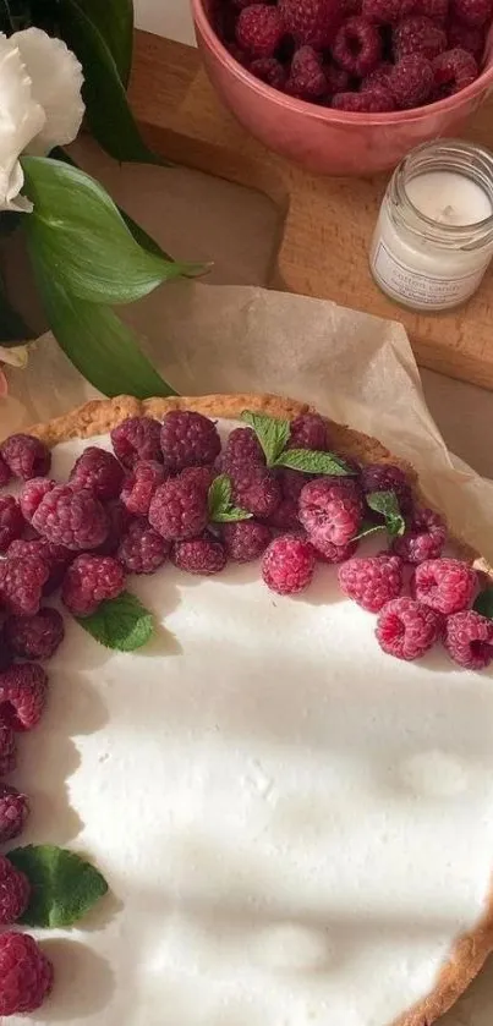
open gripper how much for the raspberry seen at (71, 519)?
21 millimeters

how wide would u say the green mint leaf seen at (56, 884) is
29 millimeters

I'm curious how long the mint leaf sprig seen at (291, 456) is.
43 millimeters

